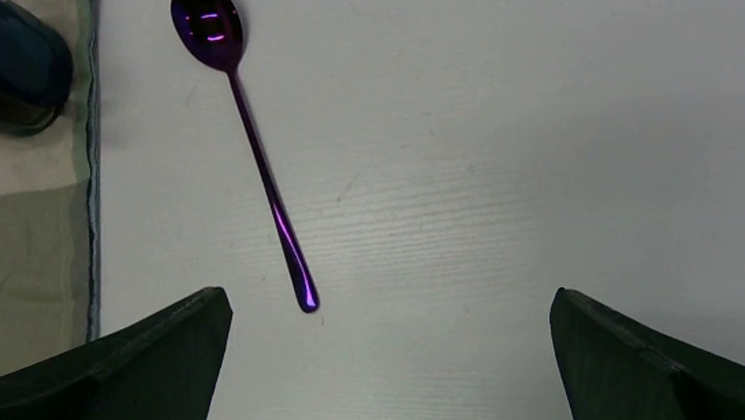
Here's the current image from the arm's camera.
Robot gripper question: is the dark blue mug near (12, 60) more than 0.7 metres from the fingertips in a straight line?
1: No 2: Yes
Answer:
1
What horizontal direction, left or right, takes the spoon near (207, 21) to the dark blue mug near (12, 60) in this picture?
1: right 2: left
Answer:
2
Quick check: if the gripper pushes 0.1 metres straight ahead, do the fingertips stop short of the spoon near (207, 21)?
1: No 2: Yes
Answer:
2
